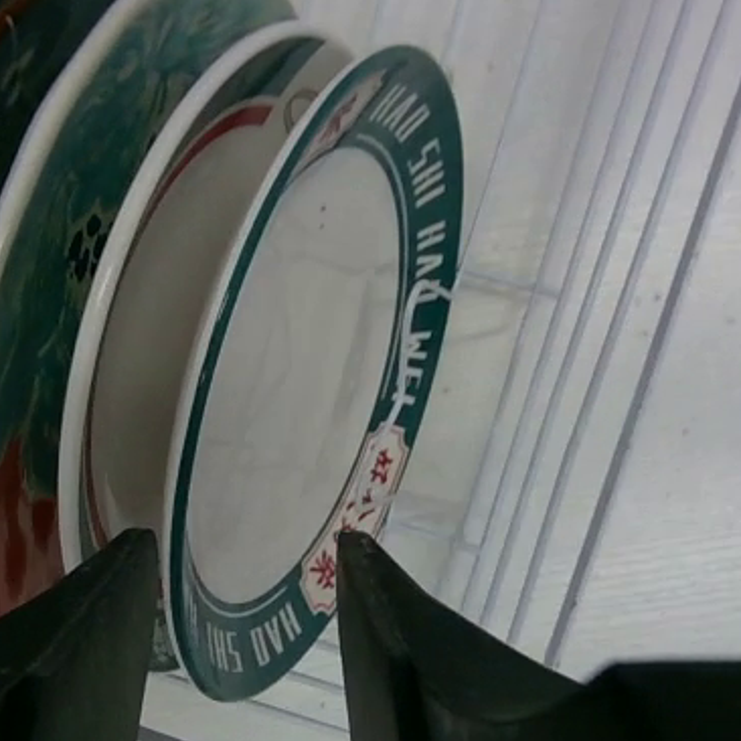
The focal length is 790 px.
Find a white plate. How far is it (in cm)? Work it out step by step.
Location: (203, 171)
Edges: (65, 559), (278, 25)
Span in the image = √((278 − 65)² + (559 − 25)²) = 575 px
Real span ≈ 13.7 cm
Distance = focal length × real span / span in the image = 790 × 13.7 / 575 = 18.8 cm
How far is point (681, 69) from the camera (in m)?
0.314
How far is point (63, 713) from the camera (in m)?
0.084
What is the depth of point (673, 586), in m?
0.343
